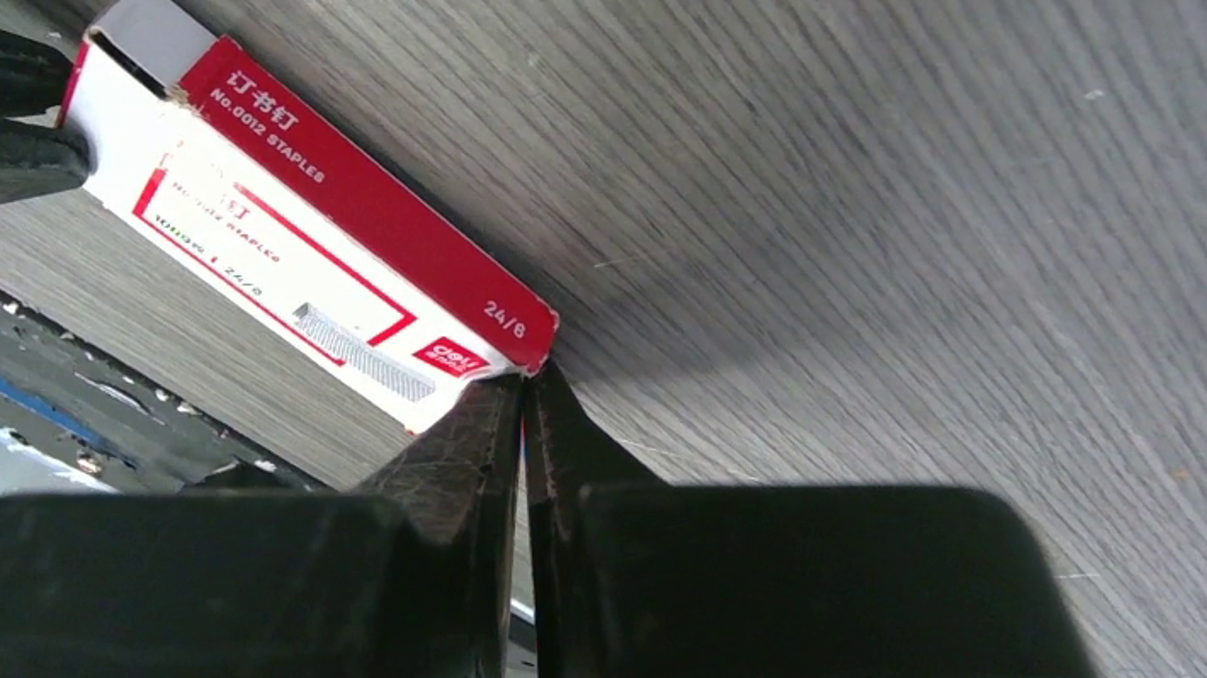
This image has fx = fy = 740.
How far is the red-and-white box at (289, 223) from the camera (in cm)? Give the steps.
True size ≈ 7.3 cm
Opposite edges: (82, 50), (473, 378)
Size in pixels = √((473 - 82)² + (378 - 50)²) = 510 px
Distance = focal length × true size / size in pixels = 740 × 7.3 / 510 = 10.6 cm
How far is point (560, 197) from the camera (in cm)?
11.1
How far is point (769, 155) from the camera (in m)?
0.096
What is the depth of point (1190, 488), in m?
0.123
